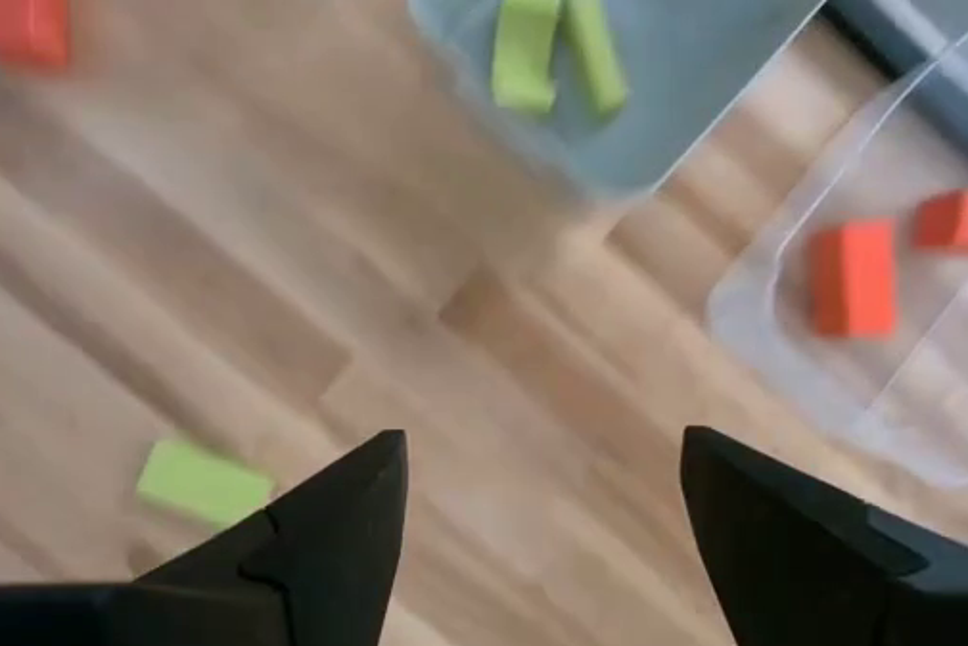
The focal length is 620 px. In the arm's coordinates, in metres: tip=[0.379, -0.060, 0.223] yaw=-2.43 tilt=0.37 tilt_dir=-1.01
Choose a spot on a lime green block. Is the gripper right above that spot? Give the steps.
Lime green block: pixel (194, 482)
Going straight down, the gripper lands at: (486, 383)
Gap right in the image ≈ -0.150 m
Gap up in the image ≈ -0.049 m
Image right, in the arm's axes = (cos(yaw), sin(yaw)) = (cos(-2.43), sin(-2.43)) = (-0.757, -0.653)
Image up, in the arm's axes = (-sin(yaw), cos(yaw)) = (0.653, -0.757)
Move = gap right × image right + gap up × image up = -0.150 × (-0.757, -0.653) + (-0.049) × (0.653, -0.757) = (0.082, 0.135) m
New position = tip + move = (0.379, -0.060) + (0.082, 0.135) = (0.461, 0.075) m
Distance to move = √(0.082² + 0.135²) = 0.158 m
Lined up (within 0.02 m)? 0.158 ≥ 0.02, so no
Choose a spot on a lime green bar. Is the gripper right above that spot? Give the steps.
Lime green bar: pixel (589, 31)
Going straight down, the gripper lands at: (486, 383)
Gap right in the image ≈ 0.050 m
Gap up in the image ≈ 0.184 m
Image right, in the arm's axes = (cos(yaw), sin(yaw)) = (cos(-2.43), sin(-2.43)) = (-0.757, -0.653)
Image up, in the arm's axes = (-sin(yaw), cos(yaw)) = (0.653, -0.757)
Move = gap right × image right + gap up × image up = 0.050 × (-0.757, -0.653) + 0.184 × (0.653, -0.757) = (0.082, -0.172) m
New position = tip + move = (0.379, -0.060) + (0.082, -0.172) = (0.461, -0.232) m
Distance to move = √(0.082² + (-0.172)²) = 0.191 m
Lined up (within 0.02 m)? 0.191 ≥ 0.02, so no
